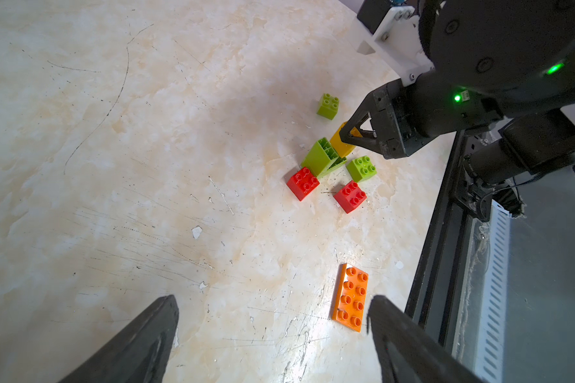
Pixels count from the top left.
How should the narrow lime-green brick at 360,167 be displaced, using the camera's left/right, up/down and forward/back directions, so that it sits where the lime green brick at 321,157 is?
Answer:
Left 3 in, up 0 in, back 2 in
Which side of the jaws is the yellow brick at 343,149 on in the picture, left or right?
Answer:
Right
